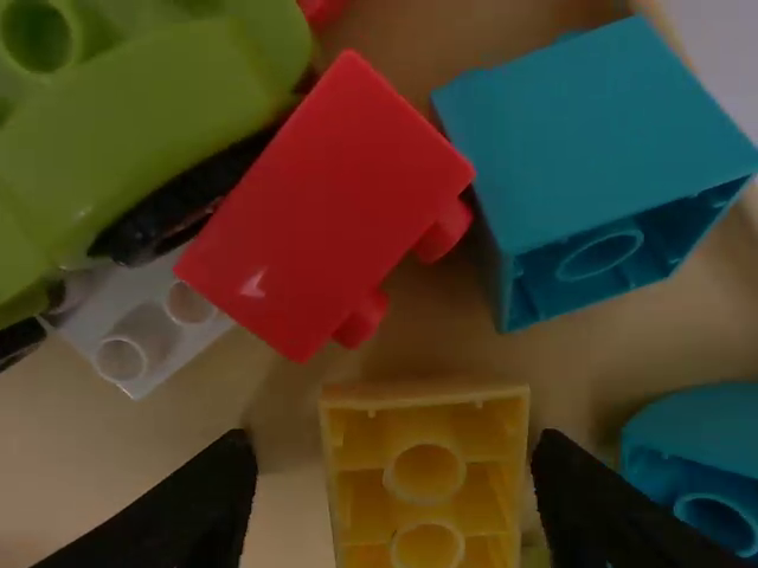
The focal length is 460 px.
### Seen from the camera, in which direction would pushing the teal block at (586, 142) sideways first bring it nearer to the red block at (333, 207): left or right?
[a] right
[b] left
b

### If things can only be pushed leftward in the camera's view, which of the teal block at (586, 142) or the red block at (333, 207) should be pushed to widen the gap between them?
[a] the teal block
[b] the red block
b

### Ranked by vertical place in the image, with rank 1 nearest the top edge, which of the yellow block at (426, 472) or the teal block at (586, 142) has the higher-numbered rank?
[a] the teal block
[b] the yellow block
b

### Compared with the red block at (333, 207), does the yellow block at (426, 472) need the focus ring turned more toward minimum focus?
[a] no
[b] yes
a

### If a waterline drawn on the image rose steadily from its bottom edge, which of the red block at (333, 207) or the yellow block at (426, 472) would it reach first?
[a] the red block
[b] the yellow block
b

